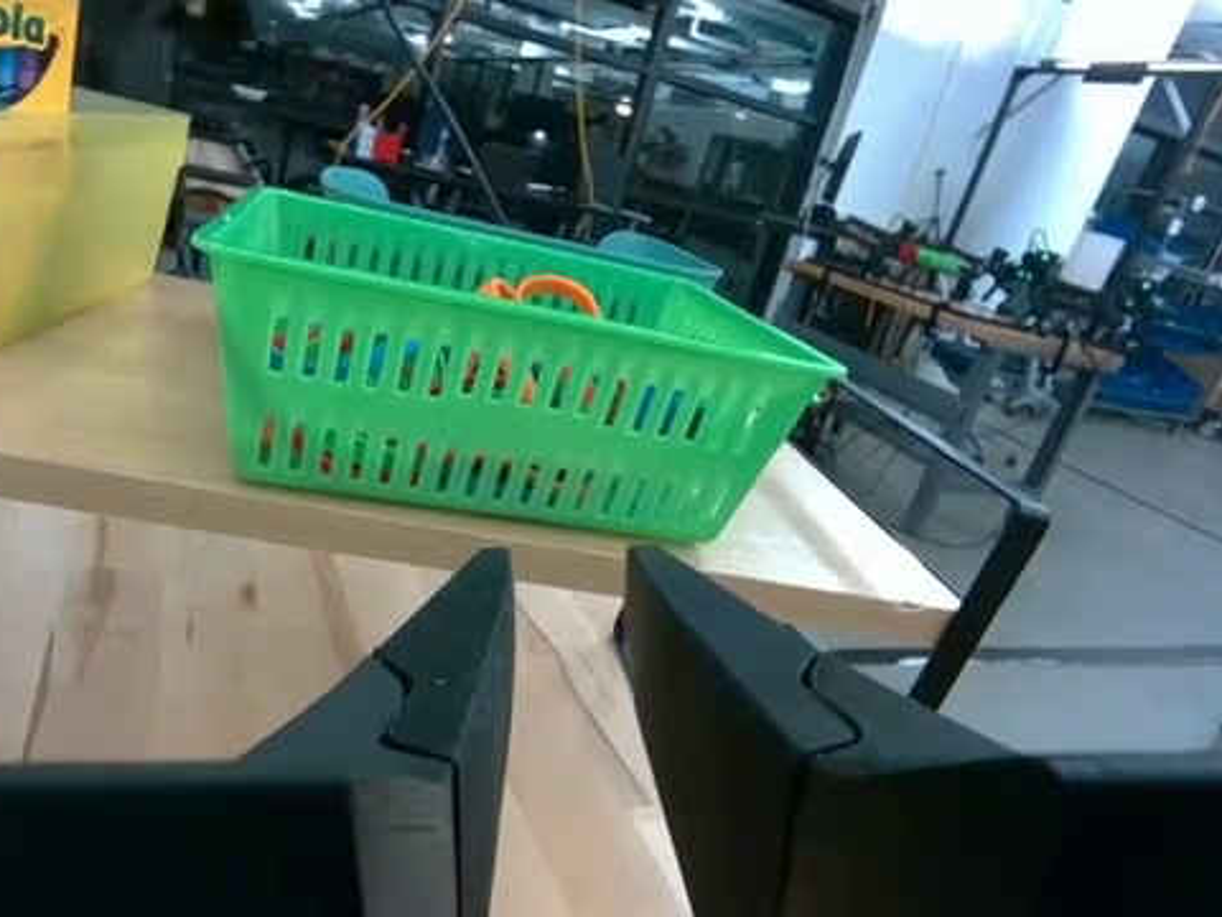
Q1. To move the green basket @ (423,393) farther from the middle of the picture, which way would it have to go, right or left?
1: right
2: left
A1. 2

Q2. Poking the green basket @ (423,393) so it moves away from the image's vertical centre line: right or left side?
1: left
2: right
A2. 2

